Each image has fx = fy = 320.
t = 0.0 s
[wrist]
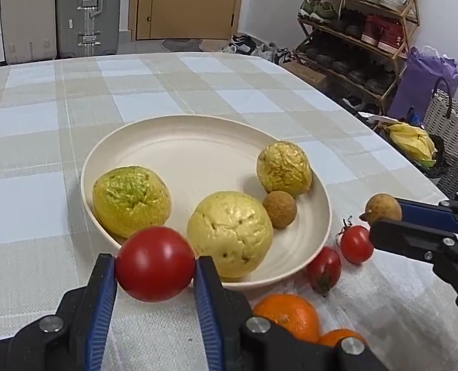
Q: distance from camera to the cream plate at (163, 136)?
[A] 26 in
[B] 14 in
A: B
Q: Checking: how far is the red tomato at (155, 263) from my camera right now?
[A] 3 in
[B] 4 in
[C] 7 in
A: B
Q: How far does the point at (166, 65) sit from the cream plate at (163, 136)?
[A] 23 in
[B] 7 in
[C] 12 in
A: C
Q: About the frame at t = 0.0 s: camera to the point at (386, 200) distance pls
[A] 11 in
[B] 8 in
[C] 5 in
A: B
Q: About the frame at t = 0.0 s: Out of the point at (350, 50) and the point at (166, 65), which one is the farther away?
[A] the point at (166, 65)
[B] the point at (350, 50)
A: B
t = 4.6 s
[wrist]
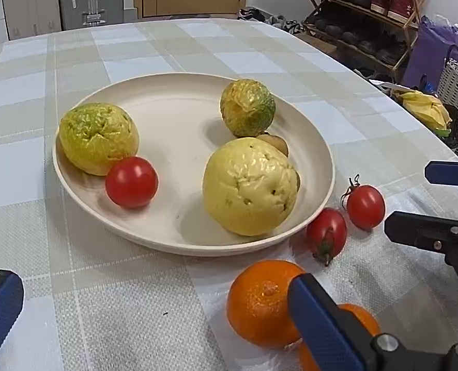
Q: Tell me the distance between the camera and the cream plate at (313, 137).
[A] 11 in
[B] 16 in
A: A
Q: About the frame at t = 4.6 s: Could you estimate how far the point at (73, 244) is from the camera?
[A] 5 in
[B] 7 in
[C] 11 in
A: B
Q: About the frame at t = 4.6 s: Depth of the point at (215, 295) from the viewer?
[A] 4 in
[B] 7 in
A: B
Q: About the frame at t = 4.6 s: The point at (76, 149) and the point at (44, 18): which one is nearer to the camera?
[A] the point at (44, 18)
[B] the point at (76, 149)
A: B
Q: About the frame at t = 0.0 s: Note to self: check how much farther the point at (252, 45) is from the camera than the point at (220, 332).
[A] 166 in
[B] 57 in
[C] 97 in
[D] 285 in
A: C
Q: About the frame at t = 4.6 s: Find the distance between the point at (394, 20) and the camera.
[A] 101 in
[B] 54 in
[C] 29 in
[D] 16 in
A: B
